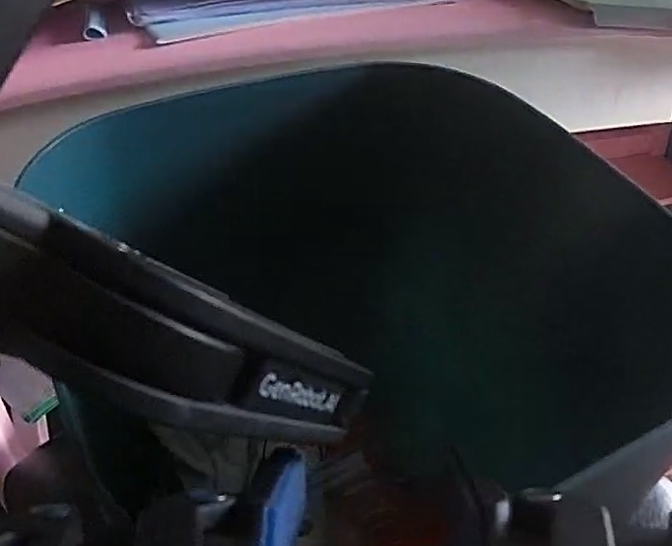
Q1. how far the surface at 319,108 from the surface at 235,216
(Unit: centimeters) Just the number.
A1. 6.4

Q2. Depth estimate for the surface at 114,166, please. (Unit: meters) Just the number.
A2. 0.288

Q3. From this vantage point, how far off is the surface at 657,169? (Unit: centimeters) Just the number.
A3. 124.8

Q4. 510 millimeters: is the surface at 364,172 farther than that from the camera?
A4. No

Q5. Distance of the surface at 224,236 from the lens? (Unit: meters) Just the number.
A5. 0.347

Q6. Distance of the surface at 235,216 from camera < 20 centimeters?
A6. No

